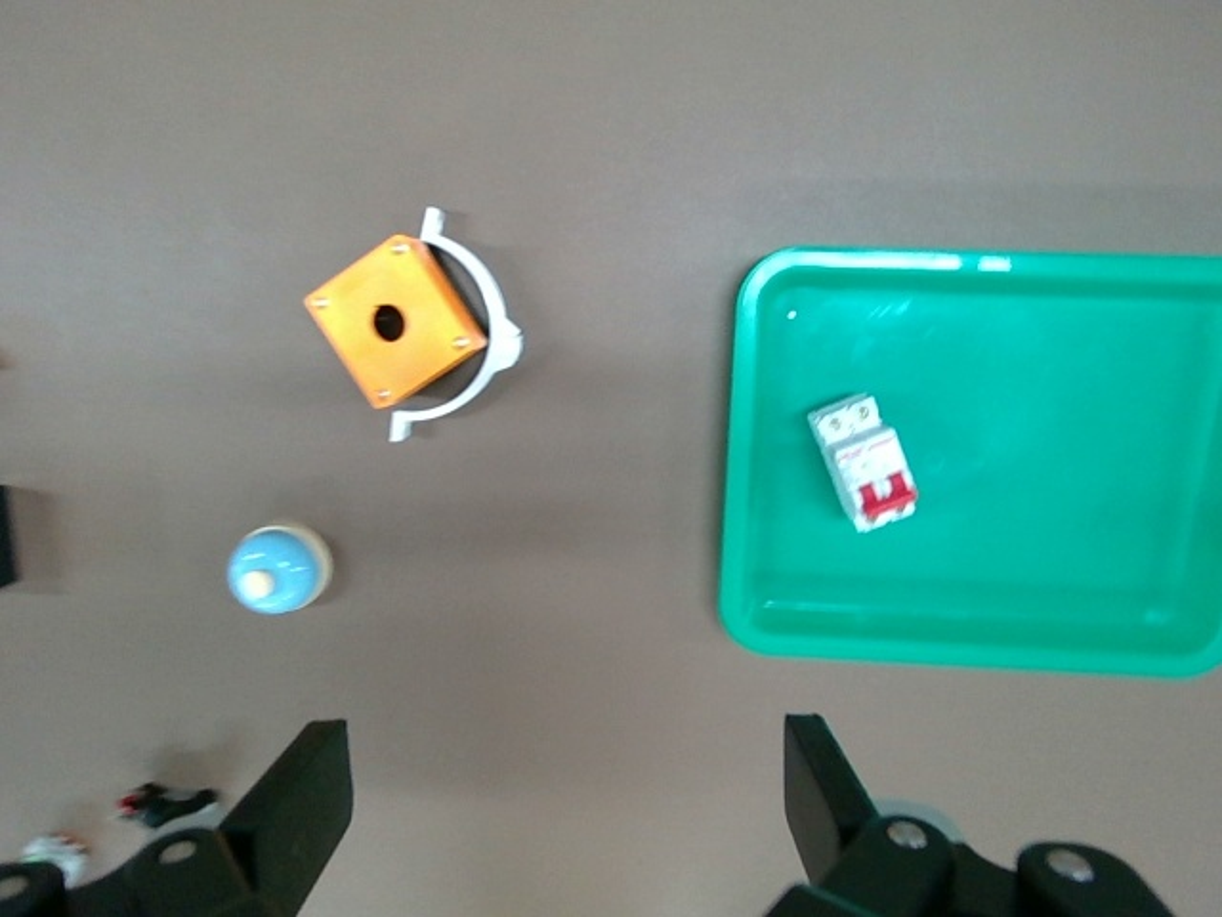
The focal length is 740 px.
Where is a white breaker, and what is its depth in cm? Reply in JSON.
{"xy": [867, 467], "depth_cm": 42.2}
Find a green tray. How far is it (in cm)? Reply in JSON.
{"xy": [1045, 386], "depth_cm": 46.8}
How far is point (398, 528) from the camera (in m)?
0.523
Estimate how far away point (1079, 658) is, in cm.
47.6
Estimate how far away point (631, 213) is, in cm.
46.7
